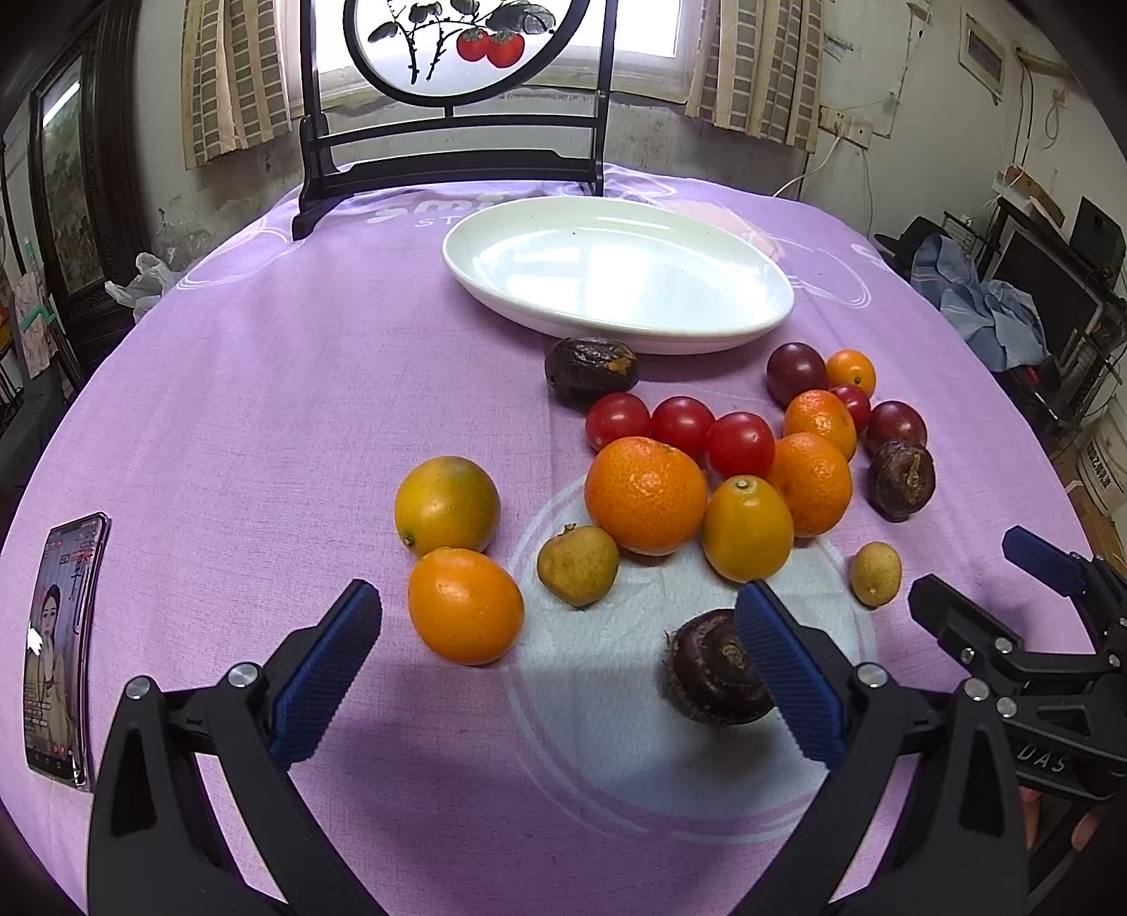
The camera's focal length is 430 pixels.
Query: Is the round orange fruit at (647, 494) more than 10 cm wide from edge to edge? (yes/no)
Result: no
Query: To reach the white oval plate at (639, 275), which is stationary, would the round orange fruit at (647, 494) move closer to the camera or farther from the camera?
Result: farther
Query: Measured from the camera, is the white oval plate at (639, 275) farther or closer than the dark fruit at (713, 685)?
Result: farther
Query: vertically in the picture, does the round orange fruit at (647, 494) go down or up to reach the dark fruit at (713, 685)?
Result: down
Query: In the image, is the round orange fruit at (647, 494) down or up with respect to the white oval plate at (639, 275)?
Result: down
